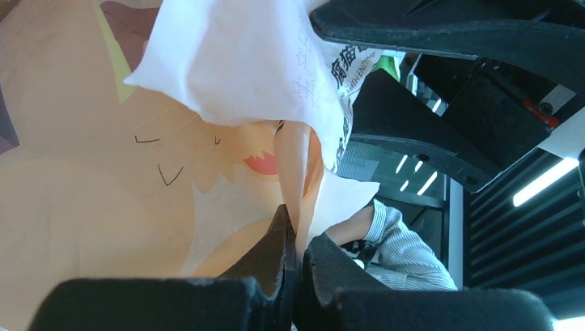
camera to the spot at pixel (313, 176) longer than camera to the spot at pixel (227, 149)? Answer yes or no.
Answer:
No
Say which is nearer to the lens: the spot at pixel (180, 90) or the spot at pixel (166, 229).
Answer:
The spot at pixel (180, 90)
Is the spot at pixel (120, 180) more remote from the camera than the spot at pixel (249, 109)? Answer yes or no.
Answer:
Yes
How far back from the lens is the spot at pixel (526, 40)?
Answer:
Roughly 12.8 cm
